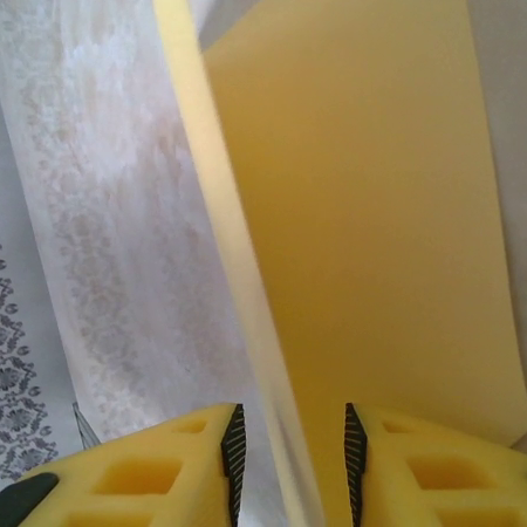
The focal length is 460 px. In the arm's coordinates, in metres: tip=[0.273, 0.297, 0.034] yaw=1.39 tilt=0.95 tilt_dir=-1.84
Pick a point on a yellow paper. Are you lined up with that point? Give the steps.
Yellow paper: pixel (346, 81)
Where the gripper would land, going straight down: (371, 385)
Error right in the picture ≈ -0.011 m
Error up in the picture ≈ 0.065 m
Picture right, in the arm's axes = (cos(yaw), sin(yaw)) = (cos(1.39), sin(1.39)) = (0.180, 0.984)
Picture up, in the arm's axes = (-sin(yaw), cos(yaw)) = (-0.984, 0.180)
Move = error right × picture right + error up × picture up = -0.011 × (0.180, 0.984) + 0.065 × (-0.984, 0.180) = (-0.066, 0.001) m
Goal = tip + move = (0.273, 0.297) + (-0.066, 0.001) = (0.207, 0.298) m
Distance to move = √((-0.066)² + 0.001²) = 0.066 m
Lined up (within 0.02 m)? 0.066 ≥ 0.02, so no
